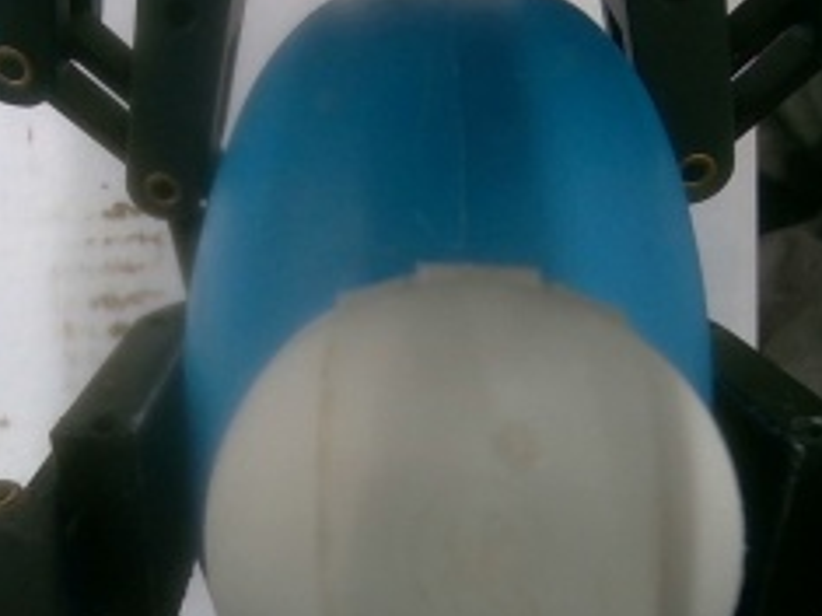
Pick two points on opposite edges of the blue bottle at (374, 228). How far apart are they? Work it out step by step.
Real size ~ 4.7 cm
Endpoints: (193, 271), (674, 159)
Size in the image = sqrt((674 - 193)**2 + (271 - 159)**2) = 494 px
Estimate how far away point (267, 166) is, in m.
0.07
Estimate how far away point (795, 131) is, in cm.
41.8
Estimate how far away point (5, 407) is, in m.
0.29
